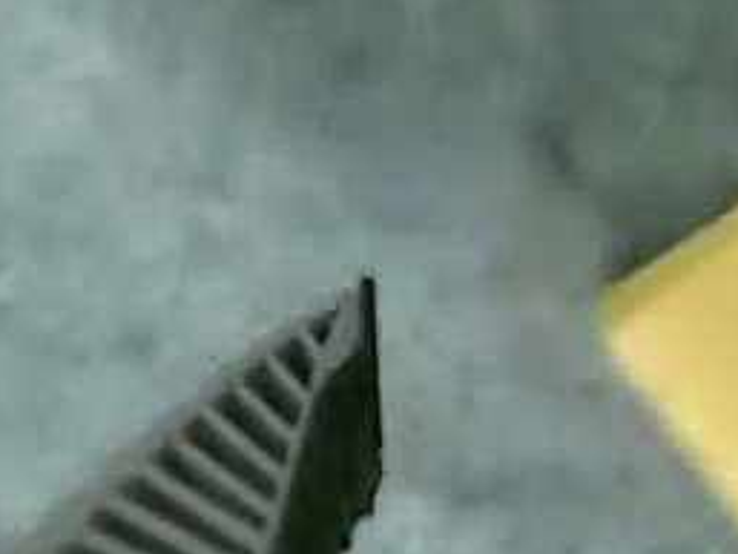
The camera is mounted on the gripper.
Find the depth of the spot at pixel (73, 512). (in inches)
That's 3.8 inches.
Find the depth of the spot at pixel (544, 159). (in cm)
12.7 centimeters or so.
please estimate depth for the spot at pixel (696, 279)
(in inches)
Close to 4.7 inches.
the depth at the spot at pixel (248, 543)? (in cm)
The spot at pixel (248, 543) sits about 9.3 centimeters away.
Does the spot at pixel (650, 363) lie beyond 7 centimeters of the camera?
yep
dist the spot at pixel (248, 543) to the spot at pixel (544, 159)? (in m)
Approximately 0.051 meters.
